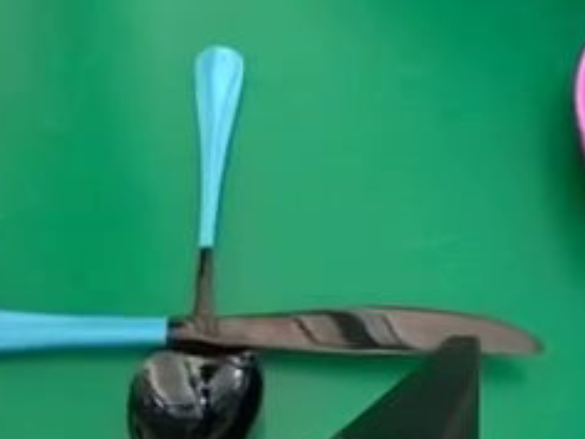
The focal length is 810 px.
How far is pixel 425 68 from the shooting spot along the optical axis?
1.259 ft

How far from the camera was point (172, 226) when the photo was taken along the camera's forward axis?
0.32 metres

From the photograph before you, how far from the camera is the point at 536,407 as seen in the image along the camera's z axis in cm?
28.3

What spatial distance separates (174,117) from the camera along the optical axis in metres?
0.35

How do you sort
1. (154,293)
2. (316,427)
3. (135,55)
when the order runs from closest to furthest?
(316,427), (154,293), (135,55)

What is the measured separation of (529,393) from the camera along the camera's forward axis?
0.938 feet

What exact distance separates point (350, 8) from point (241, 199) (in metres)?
0.13

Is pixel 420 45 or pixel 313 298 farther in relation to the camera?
pixel 420 45

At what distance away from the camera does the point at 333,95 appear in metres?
0.37

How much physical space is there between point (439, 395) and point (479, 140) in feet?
0.95

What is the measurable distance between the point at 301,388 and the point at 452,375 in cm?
20.2

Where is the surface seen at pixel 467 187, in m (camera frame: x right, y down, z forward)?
(0.076, -0.014, 0.342)

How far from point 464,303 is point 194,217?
109 millimetres

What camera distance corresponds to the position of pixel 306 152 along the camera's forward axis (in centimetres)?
34.8

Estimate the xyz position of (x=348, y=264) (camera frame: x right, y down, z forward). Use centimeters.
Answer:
(2.2, 1.7, 31.6)

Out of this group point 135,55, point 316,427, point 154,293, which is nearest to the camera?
point 316,427

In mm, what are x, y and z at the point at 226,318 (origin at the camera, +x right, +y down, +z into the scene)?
(-21, 34, 292)

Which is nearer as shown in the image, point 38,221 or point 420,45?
point 38,221

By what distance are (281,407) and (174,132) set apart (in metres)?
0.13

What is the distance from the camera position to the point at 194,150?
13.59 inches

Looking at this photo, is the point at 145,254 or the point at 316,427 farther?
the point at 145,254

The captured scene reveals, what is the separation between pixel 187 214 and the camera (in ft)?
1.07

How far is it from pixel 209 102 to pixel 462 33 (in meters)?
0.13
